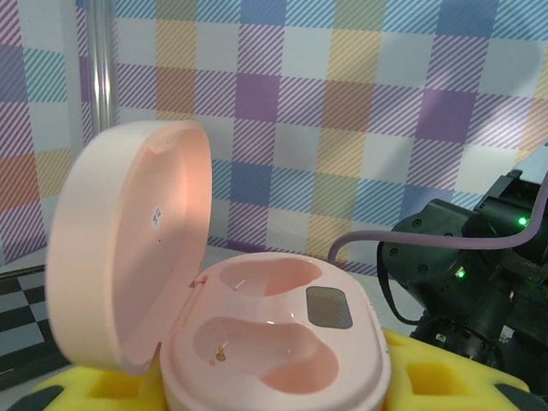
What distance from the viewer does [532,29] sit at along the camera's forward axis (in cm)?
59.0

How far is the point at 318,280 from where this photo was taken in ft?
0.281

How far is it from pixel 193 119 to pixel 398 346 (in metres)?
0.745

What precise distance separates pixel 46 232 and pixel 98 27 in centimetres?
42.0

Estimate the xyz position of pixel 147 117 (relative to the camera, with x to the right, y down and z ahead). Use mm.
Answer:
(-272, -191, 784)

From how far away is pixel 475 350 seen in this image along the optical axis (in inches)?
10.40

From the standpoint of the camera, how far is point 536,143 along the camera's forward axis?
2.063 ft

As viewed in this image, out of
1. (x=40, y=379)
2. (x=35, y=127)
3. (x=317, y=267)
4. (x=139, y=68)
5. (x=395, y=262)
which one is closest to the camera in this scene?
(x=317, y=267)

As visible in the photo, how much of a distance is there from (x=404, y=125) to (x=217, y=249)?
42.8 centimetres

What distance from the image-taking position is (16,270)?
0.493 m

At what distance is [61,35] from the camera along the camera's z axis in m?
0.675

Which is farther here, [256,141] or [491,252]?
[256,141]

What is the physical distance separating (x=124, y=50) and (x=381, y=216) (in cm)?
62.9

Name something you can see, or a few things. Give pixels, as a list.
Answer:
- small dark window (329,309)

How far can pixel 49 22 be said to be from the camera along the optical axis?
0.643 meters

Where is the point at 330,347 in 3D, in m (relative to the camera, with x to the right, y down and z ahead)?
(0.010, 0.024, 0.062)

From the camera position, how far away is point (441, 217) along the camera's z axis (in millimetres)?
250

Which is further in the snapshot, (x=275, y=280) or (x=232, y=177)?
(x=232, y=177)
